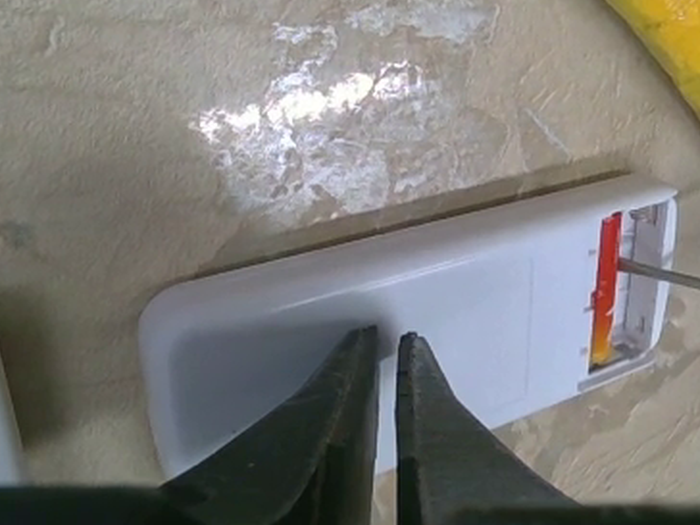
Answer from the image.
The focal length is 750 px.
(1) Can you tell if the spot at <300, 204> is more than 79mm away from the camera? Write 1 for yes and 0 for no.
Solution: 1
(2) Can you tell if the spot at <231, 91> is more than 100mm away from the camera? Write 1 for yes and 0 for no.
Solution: 1
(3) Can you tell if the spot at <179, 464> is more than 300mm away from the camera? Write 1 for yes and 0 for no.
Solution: 0
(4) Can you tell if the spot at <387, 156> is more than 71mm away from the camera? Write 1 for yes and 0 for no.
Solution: 1
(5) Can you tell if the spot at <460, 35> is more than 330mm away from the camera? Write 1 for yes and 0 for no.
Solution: 0
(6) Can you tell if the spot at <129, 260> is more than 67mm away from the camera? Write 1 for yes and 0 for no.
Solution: 1
